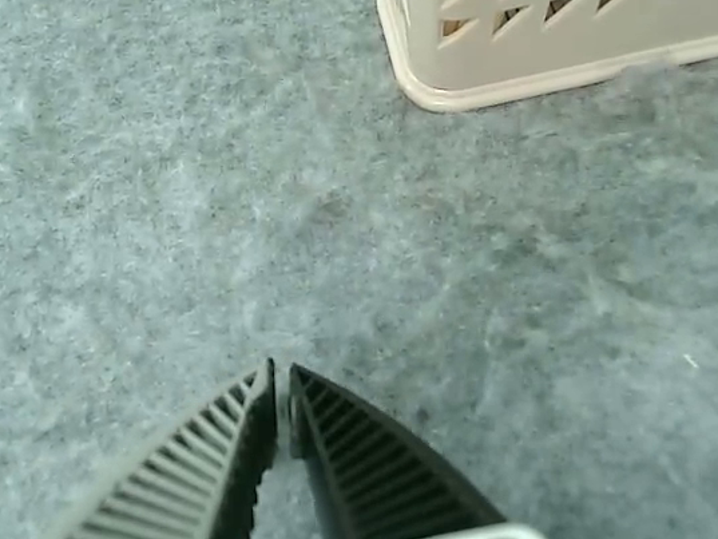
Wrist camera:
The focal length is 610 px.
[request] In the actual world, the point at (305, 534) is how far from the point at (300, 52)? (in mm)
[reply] Approximately 142 millimetres.
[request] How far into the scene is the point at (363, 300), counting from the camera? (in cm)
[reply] The point at (363, 300) sits about 16.1 centimetres away.
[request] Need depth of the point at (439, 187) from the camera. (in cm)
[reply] Estimated at 17.3 centimetres.
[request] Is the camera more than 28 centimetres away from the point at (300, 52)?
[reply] no
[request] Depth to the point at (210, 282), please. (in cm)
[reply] Its depth is about 16.5 centimetres.
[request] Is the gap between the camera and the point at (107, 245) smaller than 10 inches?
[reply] yes
